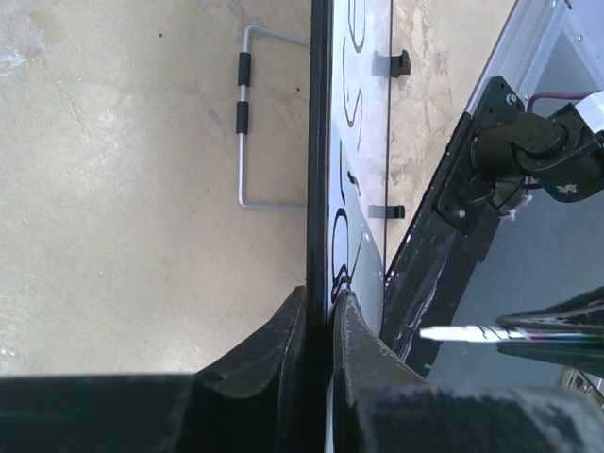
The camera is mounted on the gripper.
the spot at pixel (50,26) depth estimate:
29.1 cm.
the spot at pixel (326,232) depth estimate:
11.3 cm.
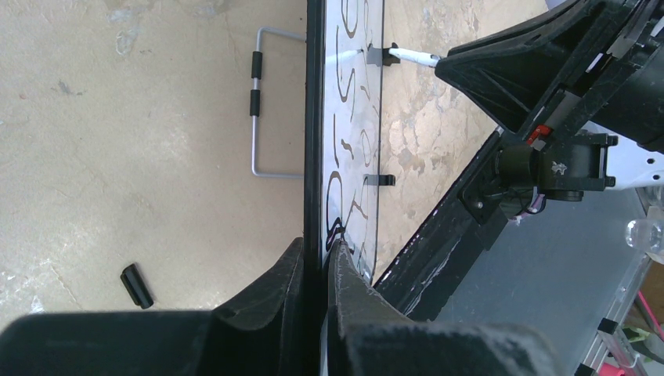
the spot at pixel (462,204) depth estimate:
49.2 cm.
the spot at pixel (561,193) depth estimate:
41.4 cm.
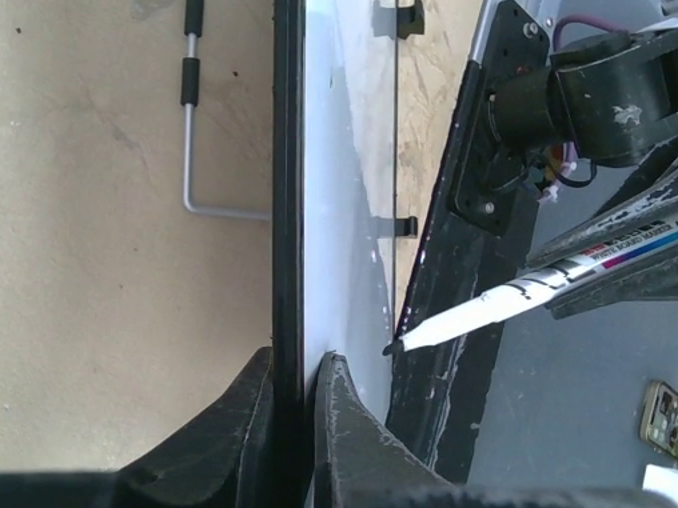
the spot at pixel (16,312) depth estimate:
27.8 cm.
the spot at pixel (618,156) depth estimate:
39.8 cm.
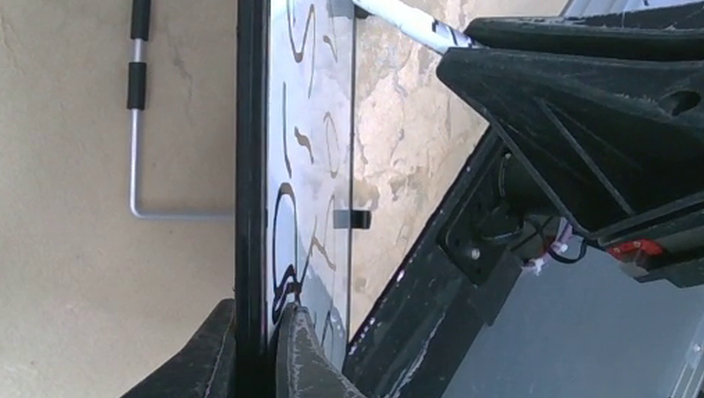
the spot at pixel (376,368) depth estimate:
46.6 cm.
the spot at pixel (694,348) depth estimate:
85.1 cm.
